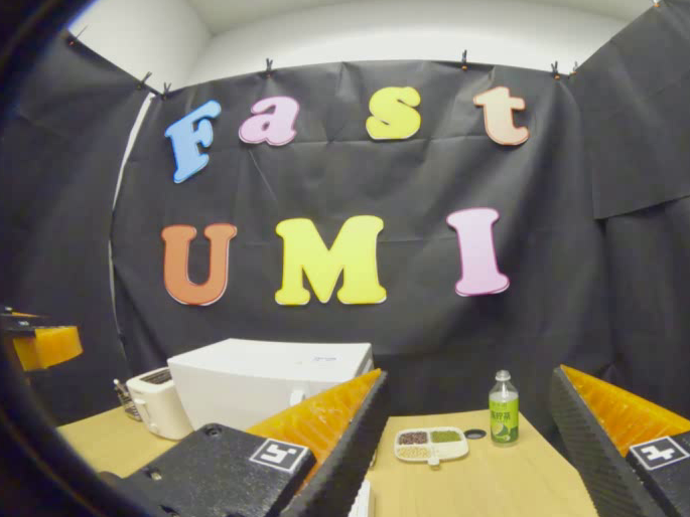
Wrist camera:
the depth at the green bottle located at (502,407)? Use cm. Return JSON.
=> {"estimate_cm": 51.8}
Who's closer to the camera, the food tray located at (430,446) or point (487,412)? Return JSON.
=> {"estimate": "food tray located at (430,446)"}
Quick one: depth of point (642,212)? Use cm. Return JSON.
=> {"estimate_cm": 58.7}
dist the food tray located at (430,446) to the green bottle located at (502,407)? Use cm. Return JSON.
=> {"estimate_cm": 19.0}
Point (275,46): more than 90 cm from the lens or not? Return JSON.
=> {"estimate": true}
